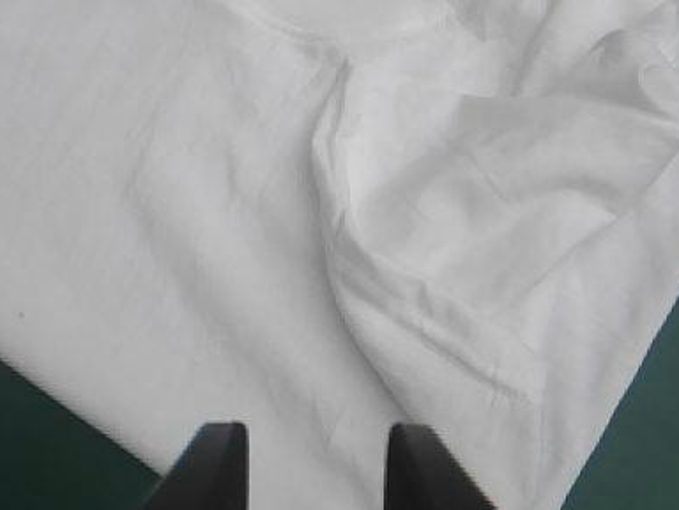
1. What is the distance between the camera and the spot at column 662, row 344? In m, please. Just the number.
0.323
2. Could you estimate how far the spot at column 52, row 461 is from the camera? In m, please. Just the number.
0.329
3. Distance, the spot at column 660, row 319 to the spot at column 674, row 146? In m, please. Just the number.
0.063
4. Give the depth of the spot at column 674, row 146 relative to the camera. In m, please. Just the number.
0.316
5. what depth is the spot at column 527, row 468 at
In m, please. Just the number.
0.306
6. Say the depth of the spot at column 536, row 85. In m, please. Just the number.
0.342
